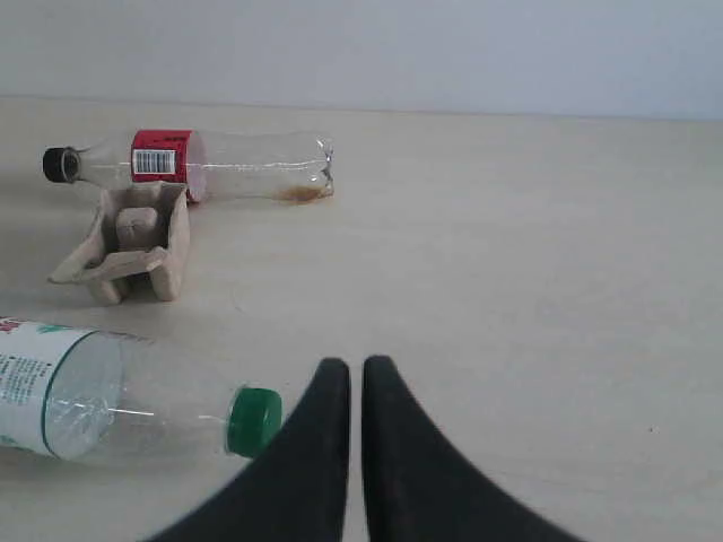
distance the slim bottle seen at (226, 166) and the spot at (37, 66)
Measure in millimeters.
345 mm
distance the spot at (374, 51) and the green cap seen at (254, 421)
Measure in millimeters.
473 mm
distance the spot at (437, 133) and the spot at (235, 304)
Measure in millimeters.
333 mm
